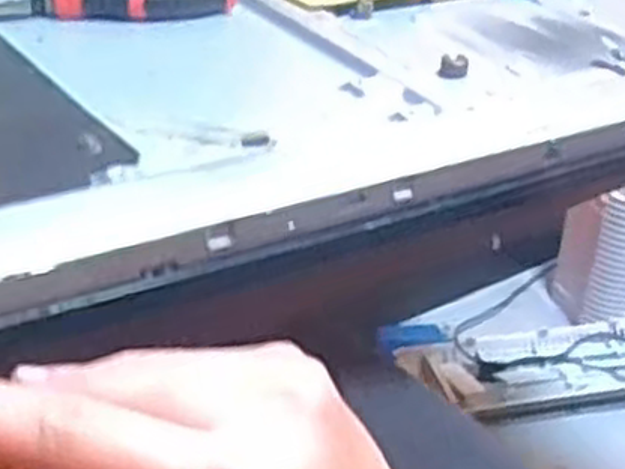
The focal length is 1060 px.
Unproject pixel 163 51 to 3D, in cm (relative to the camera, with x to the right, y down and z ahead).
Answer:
(-7.3, -8.9, 52.6)

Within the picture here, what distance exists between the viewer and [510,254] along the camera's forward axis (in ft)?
5.609

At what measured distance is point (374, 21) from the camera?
587 millimetres

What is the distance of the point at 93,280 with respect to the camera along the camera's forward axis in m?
0.361

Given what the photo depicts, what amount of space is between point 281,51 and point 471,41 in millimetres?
111

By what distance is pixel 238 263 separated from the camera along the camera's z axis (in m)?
0.394

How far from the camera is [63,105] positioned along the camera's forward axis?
463 millimetres

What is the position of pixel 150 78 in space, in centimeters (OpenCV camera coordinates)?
(-7.5, -7.2, 49.9)

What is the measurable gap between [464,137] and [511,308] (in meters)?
1.253

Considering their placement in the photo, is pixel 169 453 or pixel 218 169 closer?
pixel 169 453

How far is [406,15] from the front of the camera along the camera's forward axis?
1.974ft

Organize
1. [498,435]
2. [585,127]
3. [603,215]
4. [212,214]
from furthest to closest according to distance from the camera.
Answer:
[603,215], [498,435], [585,127], [212,214]

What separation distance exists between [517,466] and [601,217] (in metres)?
0.397

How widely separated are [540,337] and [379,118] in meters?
1.083

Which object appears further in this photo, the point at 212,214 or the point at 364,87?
the point at 364,87

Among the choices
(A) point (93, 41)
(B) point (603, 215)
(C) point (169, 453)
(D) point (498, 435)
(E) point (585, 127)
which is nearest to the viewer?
(C) point (169, 453)

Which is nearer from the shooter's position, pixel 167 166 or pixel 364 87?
pixel 167 166

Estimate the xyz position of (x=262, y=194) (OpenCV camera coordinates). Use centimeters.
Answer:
(-1.9, -1.5, 40.5)

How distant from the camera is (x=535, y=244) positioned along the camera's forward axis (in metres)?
1.708

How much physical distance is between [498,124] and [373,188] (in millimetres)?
83

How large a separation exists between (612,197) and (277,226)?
122.9cm

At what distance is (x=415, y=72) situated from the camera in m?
0.518

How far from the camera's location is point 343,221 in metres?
0.416
